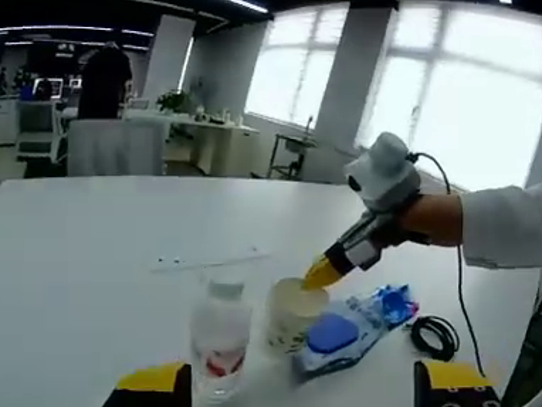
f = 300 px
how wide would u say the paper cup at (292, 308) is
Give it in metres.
Roughly 0.053 metres.

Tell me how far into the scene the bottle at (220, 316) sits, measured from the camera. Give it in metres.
0.259 metres, roughly.

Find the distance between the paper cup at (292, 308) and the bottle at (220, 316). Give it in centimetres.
Just about 9.1 centimetres.

